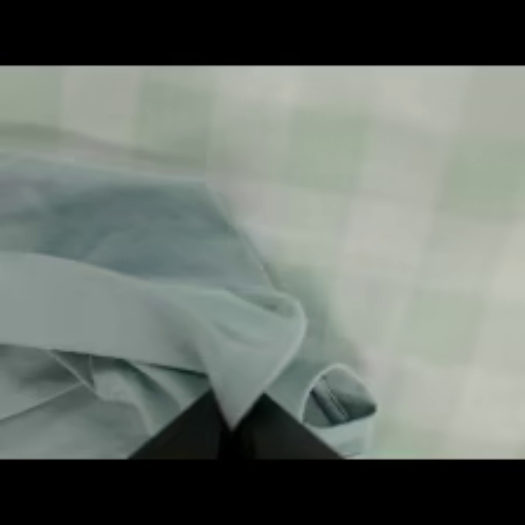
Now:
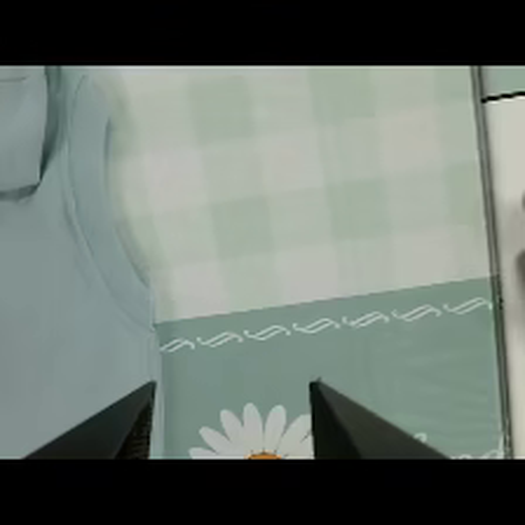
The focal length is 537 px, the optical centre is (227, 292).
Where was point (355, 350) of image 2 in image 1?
out of view
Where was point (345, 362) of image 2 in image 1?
out of view
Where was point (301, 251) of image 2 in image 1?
out of view
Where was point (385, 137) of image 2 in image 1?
out of view
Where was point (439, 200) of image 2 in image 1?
out of view
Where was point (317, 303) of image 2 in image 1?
out of view
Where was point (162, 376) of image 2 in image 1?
out of view
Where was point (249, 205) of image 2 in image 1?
out of view
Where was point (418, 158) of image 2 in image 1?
out of view
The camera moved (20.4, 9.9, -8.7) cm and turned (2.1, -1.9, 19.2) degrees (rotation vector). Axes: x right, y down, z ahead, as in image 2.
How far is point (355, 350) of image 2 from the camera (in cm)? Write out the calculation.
Match in image 1: out of view, so can't triangulate
Depth ≈ 40.4 cm
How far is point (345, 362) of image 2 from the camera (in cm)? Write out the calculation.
Match in image 1: out of view, so can't triangulate
Depth ≈ 40.6 cm
